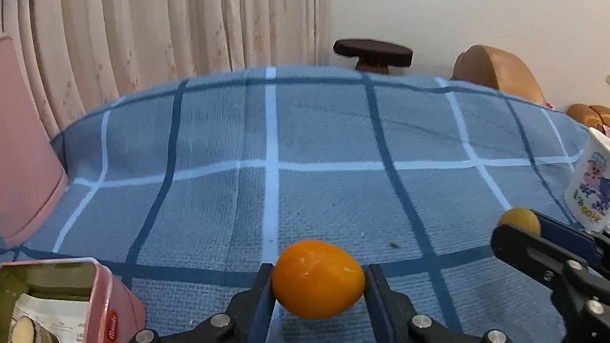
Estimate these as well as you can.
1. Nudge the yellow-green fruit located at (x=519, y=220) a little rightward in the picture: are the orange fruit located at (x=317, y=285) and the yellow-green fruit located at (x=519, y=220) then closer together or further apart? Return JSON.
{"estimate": "further apart"}
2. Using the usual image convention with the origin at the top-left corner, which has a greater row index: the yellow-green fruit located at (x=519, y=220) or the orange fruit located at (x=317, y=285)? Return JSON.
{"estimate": "the orange fruit"}
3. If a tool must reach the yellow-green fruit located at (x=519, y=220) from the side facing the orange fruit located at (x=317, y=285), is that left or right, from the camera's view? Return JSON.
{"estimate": "left"}
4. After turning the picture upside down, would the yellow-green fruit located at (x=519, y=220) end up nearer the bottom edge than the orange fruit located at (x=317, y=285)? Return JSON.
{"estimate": "yes"}
